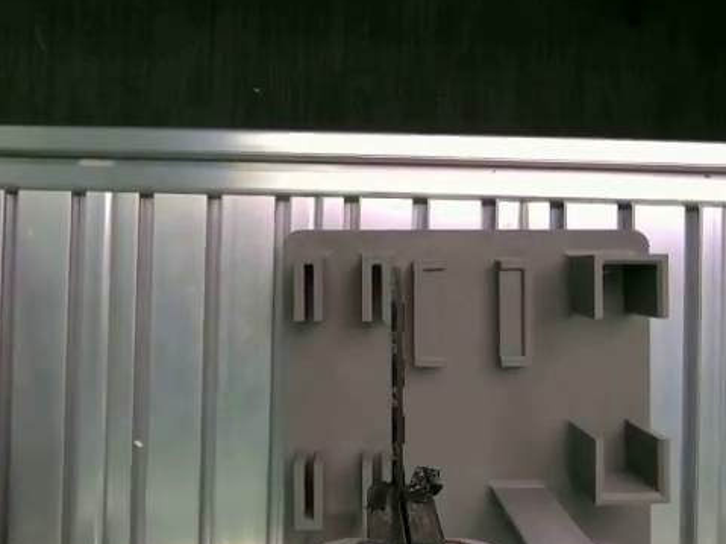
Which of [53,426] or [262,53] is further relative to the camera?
[262,53]

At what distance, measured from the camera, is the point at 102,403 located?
345mm

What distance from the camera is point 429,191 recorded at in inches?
13.59

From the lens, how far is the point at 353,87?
115.2 cm

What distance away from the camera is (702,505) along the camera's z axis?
34.9 cm

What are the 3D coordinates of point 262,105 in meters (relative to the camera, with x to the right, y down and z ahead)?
(-0.193, -0.323, 1.151)

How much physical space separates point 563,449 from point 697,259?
135mm

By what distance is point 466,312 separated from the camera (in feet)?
1.11

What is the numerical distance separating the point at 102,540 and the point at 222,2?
1.05 metres

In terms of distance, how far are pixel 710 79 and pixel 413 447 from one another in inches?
45.71

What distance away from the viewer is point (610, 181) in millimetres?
347

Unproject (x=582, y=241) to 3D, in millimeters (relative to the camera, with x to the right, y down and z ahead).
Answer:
(125, -17, 341)

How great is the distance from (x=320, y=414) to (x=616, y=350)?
17.1 cm

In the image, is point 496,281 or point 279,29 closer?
point 496,281

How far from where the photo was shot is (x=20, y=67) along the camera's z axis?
115.2 cm

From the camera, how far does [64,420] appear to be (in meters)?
0.34

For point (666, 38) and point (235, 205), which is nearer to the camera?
point (235, 205)

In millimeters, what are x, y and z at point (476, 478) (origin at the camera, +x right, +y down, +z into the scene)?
(64, 116, 341)

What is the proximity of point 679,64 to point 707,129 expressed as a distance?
139mm

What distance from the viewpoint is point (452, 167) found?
346 millimetres

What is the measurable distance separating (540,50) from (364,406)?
102.2cm
